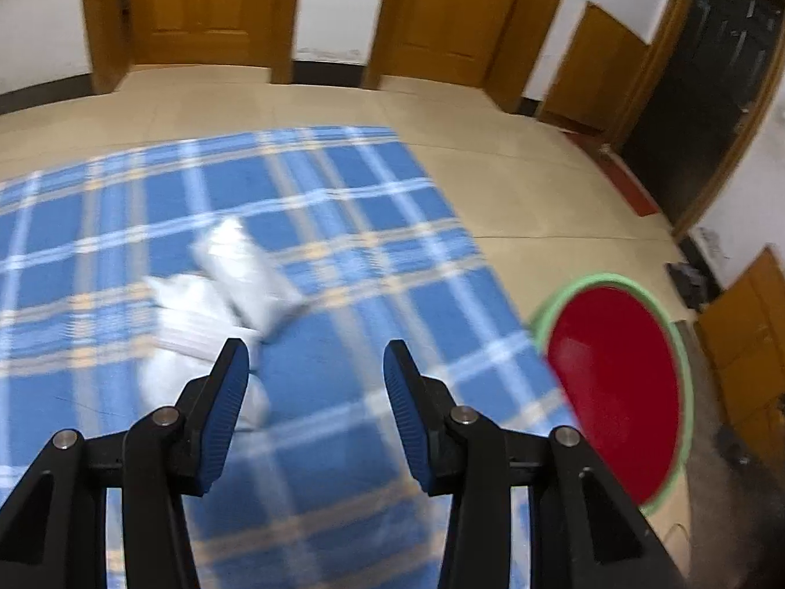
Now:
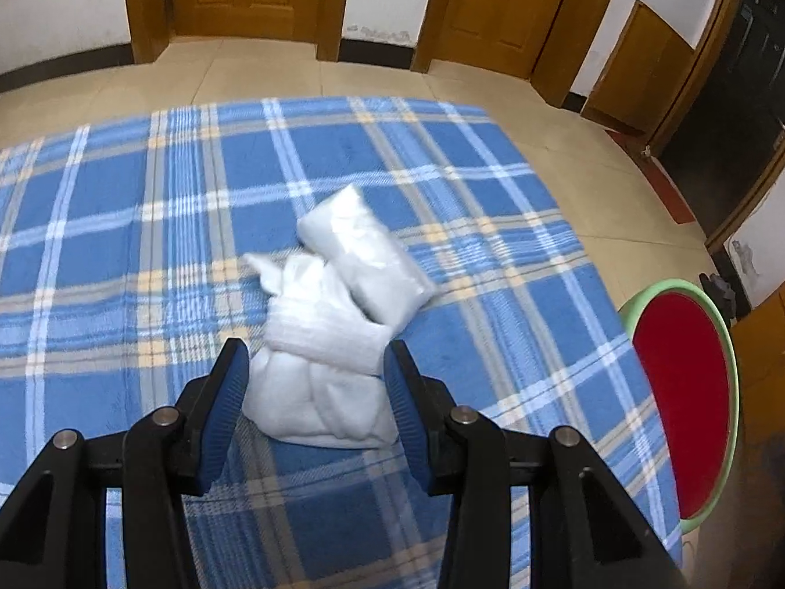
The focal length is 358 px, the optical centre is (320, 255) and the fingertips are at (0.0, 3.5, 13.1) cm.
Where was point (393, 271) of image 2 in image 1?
[257, 286]
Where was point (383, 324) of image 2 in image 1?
[253, 328]
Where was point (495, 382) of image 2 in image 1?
[366, 380]
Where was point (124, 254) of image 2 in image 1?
[65, 281]
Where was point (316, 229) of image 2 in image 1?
[204, 255]
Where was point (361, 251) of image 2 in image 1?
[234, 271]
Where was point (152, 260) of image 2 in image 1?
[85, 285]
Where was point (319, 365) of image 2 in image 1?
[188, 357]
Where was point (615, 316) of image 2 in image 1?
[511, 314]
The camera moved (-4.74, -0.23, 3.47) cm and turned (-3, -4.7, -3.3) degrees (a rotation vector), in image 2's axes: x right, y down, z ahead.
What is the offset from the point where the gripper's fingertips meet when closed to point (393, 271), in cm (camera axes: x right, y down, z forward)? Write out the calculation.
Match in image 1: (257, 286)
Lens distortion: small
Without the rotation = (257, 286) rotated by (3, 4.7, 3.3) degrees = (286, 264)
Parallax in x = 286 − 393 = -107 px
Pixels from centre = 286 − 320 = -34 px
Depth = (focal length × move right − pixels from centre × move ahead) / parallax = (358 × (-4.74) − (-34) × 3.47) / (-107) = (-1696.92 − (-117.98)) / (-107) = -1578.94 / (-107) = 14.8 cm
Right of the camera = (x − centre x) × depth / focal length = (393 − 320) × 14.8 / 358 = 3.0 cm
Down from the camera = (y − centre y) × depth / focal length = (271 − 255) × 14.8 / 358 = 0.7 cm
Offset = (right, down, depth) − fingertips = (3.0, 0.7, 14.8) − (0.0, 3.5, 13.1) = (3.0, -2.8, 1.7) cm
Between the fingers? no
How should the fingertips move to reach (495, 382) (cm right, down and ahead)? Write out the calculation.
Match in image 1: (366, 380)
Lens distortion: too large to triangulate
Estimated depth ≈ 14.6 cm
Right of the camera ≈ 8.2 cm
Down from the camera ≈ 6.0 cm
Offset = (right, down, depth) − fingertips = (8.2, 6.0, 14.6) − (0.0, 3.5, 13.1) = (8.2, 2.5, 1.5) cm
Between the fingers? no
